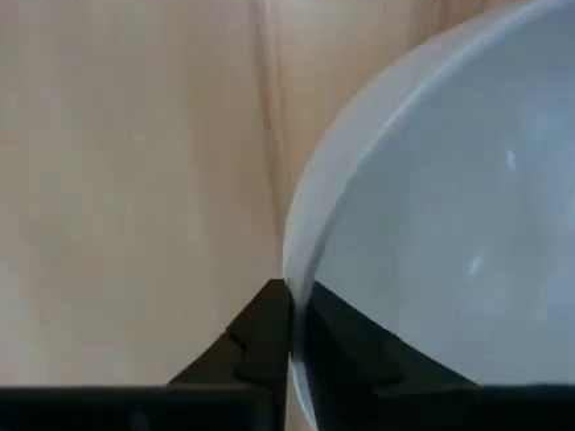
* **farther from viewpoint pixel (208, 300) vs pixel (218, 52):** Pixel (208, 300).
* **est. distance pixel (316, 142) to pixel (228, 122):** 0.036 m.
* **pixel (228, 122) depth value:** 0.162 m.
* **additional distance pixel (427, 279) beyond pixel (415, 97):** 0.053 m.
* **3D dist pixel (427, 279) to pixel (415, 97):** 0.072 m.
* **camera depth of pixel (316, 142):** 0.171 m.
